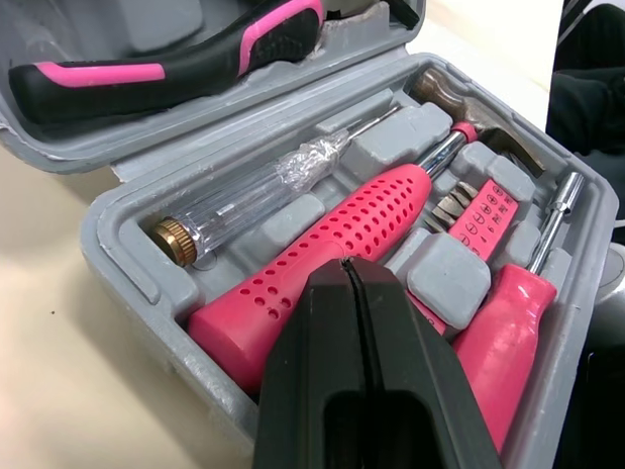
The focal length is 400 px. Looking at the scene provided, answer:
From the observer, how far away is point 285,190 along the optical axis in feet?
0.412

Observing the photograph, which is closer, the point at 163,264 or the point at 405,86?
the point at 163,264

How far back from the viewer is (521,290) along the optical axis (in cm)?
11.6

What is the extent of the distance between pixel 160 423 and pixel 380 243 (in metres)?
0.075

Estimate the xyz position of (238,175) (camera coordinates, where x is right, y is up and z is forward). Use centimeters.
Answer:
(-2.2, 1.8, 11.9)

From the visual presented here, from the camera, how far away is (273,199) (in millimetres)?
123

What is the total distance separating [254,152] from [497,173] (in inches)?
3.61

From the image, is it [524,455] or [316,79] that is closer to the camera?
[524,455]

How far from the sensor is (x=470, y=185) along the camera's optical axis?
0.496 ft

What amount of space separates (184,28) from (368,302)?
0.360ft

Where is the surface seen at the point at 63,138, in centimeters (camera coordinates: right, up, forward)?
(-6.2, 2.4, 9.9)

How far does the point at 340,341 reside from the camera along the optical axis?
6.2 cm

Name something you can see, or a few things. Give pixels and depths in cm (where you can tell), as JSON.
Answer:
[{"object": "clear-handled screwdriver", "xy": [246, 201]}, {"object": "hammer", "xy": [467, 106], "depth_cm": 17.1}, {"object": "pink perforated handle", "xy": [336, 238], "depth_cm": 10.8}]

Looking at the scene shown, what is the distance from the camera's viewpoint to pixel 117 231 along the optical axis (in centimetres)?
9.1

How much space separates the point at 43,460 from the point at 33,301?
4.0 cm

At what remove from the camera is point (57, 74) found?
3.65 inches

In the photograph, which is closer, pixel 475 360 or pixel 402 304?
pixel 402 304

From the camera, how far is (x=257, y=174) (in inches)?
4.87
